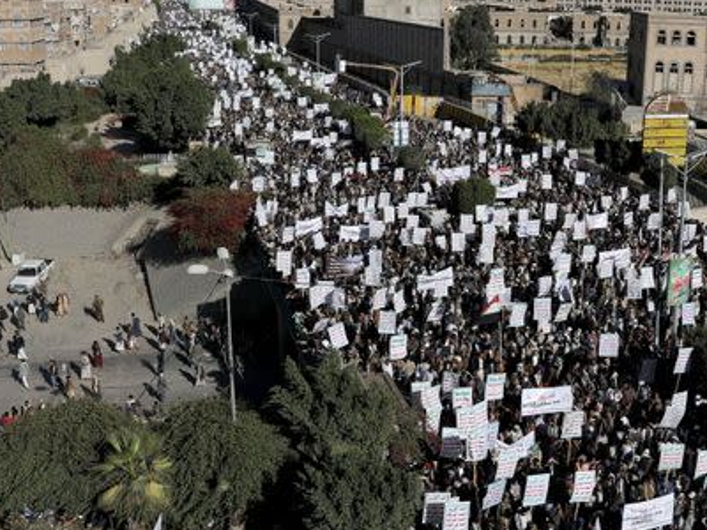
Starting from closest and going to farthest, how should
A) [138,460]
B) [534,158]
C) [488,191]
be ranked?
[138,460]
[488,191]
[534,158]

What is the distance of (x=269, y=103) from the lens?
5845 cm

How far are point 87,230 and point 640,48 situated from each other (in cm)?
3991

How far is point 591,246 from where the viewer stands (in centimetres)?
2742

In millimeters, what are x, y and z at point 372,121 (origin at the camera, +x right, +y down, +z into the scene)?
(919, -6994, 47486)

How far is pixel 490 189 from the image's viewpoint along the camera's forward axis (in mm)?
32553

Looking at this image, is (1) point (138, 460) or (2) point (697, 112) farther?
(2) point (697, 112)

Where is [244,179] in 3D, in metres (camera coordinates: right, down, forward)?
(-4.19, -3.34, 38.38)

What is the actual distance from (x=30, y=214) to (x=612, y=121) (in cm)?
2943

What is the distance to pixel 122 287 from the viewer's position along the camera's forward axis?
114 feet

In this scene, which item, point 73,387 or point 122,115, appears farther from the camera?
point 122,115

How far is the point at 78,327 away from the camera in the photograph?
30.7 meters

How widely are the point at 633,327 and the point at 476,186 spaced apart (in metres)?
10.8

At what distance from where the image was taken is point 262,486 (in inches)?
646

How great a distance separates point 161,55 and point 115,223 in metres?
32.1

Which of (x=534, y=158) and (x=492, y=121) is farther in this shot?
(x=492, y=121)

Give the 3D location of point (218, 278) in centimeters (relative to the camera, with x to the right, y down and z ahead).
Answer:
(-428, 41, 3169)

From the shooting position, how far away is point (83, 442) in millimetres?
16848

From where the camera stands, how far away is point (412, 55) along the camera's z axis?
75.5m

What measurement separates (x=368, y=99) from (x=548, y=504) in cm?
5102

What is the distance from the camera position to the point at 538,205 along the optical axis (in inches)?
1293

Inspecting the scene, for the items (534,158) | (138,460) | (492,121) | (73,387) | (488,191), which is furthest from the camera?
(492,121)

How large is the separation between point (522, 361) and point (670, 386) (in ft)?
10.3
